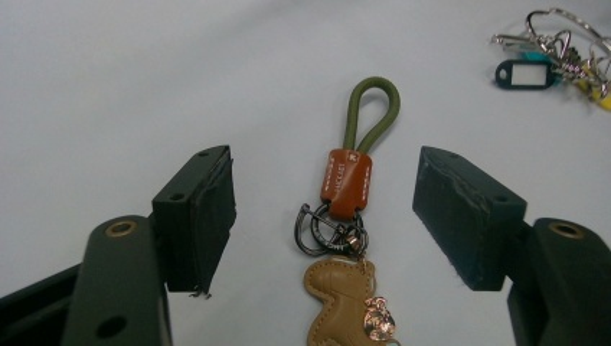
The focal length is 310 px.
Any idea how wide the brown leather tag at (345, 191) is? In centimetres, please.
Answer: 2.4 centimetres.
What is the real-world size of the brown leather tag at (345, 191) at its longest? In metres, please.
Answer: 0.040 metres.
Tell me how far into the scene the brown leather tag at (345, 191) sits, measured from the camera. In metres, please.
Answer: 0.167 metres.
